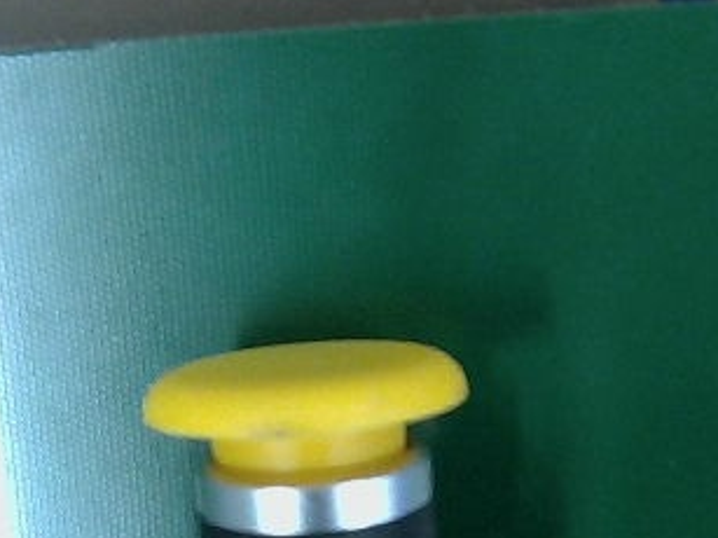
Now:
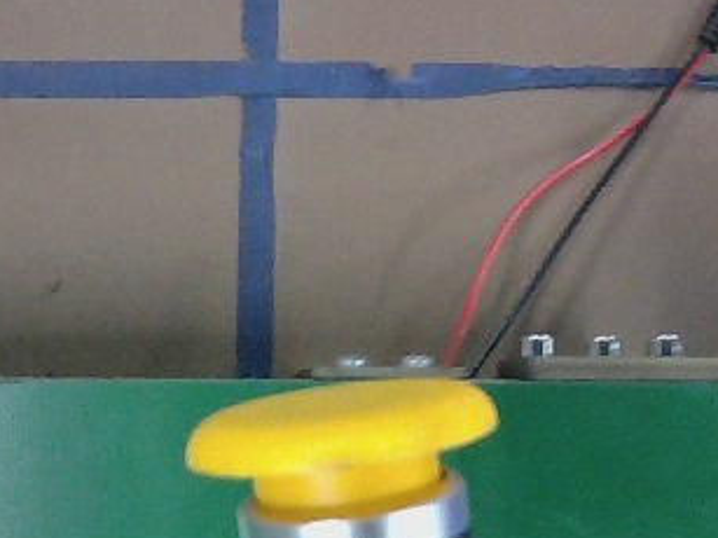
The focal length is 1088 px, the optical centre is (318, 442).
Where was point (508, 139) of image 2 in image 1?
out of view
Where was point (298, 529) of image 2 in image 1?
moved
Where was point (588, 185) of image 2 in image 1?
out of view
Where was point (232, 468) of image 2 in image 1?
moved
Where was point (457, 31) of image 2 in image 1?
out of view
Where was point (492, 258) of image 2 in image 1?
out of view
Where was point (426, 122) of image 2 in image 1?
out of view
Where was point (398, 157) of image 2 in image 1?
out of view
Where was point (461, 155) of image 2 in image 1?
out of view
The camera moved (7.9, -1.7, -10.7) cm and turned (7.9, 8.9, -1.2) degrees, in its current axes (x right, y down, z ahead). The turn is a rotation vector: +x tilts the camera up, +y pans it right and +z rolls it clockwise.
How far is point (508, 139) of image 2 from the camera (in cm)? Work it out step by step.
Match in image 1: out of view, so can't triangulate
Depth ≈ 32.4 cm
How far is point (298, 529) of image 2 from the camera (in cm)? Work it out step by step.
Match in image 1: it moved, so can't triangulate
Depth ≈ 14.2 cm
